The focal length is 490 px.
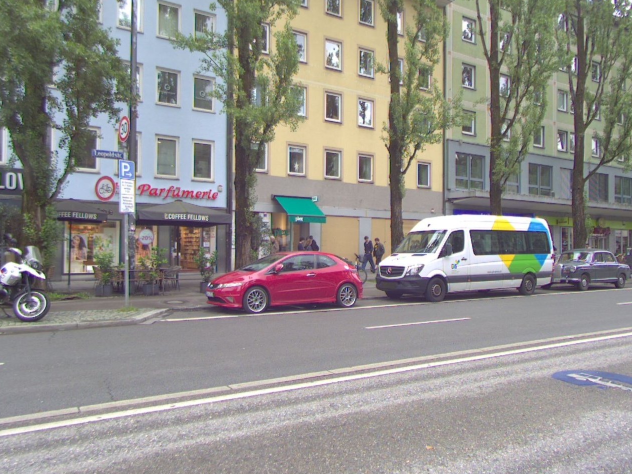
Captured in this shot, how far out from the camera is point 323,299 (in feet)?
45.9

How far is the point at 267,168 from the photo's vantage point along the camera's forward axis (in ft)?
80.2

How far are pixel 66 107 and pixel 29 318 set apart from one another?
698 centimetres

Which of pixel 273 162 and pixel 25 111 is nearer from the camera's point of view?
pixel 25 111

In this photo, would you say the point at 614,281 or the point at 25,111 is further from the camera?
the point at 614,281

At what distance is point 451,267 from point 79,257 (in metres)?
18.4

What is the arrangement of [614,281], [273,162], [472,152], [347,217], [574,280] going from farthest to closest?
[472,152], [347,217], [273,162], [614,281], [574,280]

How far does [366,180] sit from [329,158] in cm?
516

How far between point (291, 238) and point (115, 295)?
14.4 m

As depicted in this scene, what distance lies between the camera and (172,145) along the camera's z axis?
21.9 meters

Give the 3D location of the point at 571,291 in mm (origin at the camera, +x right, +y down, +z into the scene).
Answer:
(8227, 1683, 16308)

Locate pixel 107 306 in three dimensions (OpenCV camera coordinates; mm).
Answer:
(-4807, 1548, 11137)

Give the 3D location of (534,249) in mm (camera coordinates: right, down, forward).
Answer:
(7484, 400, 17292)

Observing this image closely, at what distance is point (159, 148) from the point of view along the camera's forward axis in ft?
71.3

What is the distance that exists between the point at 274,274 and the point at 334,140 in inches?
631

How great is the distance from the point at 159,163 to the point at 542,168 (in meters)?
28.5

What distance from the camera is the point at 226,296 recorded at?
11.4 m

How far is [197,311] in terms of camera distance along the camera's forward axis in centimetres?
1108

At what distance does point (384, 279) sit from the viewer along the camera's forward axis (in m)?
14.7

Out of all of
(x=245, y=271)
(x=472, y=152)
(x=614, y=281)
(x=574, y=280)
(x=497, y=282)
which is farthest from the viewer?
(x=472, y=152)

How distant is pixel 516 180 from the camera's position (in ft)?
115

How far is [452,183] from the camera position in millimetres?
31313

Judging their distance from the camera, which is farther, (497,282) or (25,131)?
(497,282)
